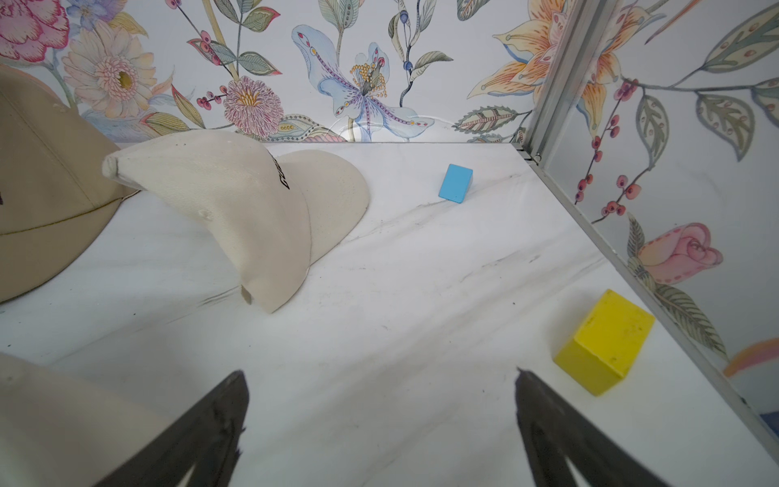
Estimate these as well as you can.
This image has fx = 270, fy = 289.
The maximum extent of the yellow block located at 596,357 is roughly 2.6 inches.
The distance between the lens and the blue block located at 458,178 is 12.7 inches.
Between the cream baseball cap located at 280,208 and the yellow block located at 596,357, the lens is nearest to the yellow block.
